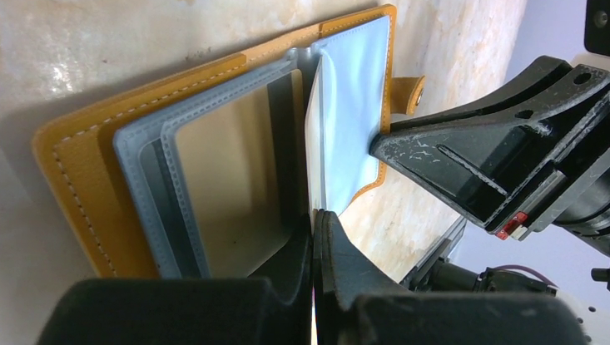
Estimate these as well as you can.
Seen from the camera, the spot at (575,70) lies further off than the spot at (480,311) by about 6 inches.
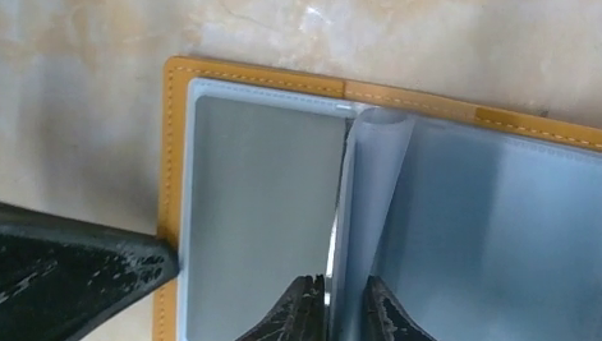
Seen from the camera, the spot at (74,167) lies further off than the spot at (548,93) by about 3 inches.
